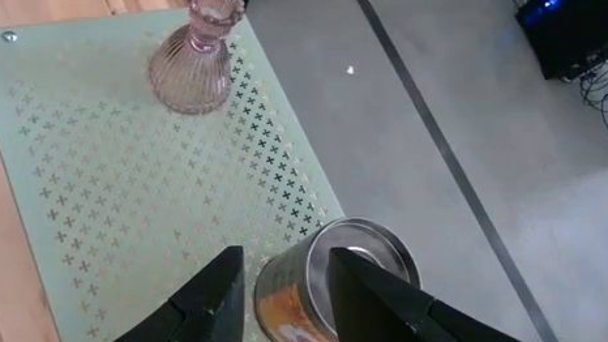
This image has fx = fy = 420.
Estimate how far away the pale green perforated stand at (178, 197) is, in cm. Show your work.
True size ~ 22.3 cm
Opposite edges: (32, 245), (313, 154)
Size in pixels = sqrt((313 - 32)**2 + (245 - 154)**2) = 295 px
Distance from the camera = focal length * true size / size in pixels = 420 * 22.3 / 295 = 31.7 cm
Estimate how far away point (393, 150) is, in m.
1.756
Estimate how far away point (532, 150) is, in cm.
205.6
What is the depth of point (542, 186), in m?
1.984
